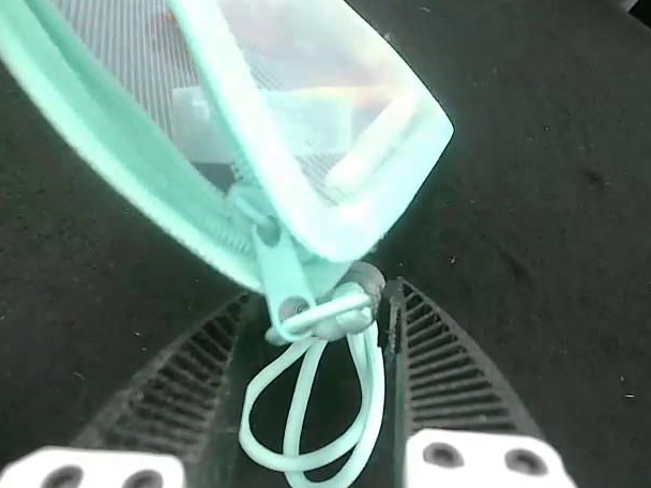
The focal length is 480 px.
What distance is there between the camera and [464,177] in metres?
0.239

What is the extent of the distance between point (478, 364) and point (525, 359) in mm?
116

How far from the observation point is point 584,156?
10.38 inches

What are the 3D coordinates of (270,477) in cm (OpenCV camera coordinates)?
(-1.8, 7.8, 16.2)

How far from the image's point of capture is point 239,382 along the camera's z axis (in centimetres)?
10.8

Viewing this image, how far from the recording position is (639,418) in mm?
201

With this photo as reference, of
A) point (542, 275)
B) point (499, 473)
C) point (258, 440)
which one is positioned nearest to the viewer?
point (499, 473)

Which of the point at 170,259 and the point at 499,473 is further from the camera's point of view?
the point at 170,259

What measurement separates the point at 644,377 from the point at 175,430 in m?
0.209

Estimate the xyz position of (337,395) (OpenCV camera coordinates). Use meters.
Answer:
(0.005, 0.056, 0.178)

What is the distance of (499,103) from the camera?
26.8 centimetres

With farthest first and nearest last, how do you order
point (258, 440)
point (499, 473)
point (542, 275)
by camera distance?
1. point (542, 275)
2. point (258, 440)
3. point (499, 473)

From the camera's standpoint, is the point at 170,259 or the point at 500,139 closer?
the point at 170,259

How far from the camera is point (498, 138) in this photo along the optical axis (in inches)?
10.06

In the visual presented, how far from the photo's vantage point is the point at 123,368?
0.167 meters

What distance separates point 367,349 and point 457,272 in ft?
0.194

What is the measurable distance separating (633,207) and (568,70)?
0.314 feet

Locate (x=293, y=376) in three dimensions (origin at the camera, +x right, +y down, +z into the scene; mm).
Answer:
(-12, 49, 178)

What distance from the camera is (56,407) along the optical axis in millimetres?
158

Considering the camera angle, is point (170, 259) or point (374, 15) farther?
point (374, 15)

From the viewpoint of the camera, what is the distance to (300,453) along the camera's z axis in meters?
0.167

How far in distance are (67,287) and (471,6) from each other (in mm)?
276

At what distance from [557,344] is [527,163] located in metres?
0.096
